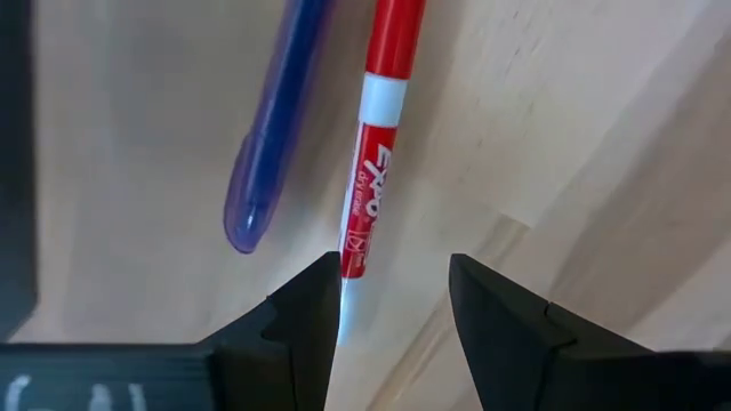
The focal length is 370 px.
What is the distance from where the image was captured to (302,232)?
120 millimetres

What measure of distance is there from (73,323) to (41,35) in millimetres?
101

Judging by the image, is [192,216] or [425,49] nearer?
[425,49]

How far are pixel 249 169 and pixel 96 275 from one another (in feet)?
0.245

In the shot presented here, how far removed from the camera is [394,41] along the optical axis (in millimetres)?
89

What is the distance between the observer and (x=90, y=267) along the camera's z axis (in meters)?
0.128

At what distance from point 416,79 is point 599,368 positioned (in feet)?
0.258

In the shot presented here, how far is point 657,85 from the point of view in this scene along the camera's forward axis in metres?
0.099

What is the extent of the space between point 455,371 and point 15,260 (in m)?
0.157

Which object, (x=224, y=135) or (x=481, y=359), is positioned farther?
(x=224, y=135)

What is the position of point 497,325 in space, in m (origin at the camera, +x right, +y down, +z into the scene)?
(0.027, 0.024, 0.077)

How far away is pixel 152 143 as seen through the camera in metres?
0.110

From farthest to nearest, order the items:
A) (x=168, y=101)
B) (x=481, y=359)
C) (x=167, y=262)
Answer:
(x=167, y=262), (x=168, y=101), (x=481, y=359)

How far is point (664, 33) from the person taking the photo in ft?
0.308

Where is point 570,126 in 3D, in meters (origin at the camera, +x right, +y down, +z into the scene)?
(0.057, -0.024, 0.104)

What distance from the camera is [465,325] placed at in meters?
0.093

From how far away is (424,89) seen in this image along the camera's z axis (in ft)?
0.333
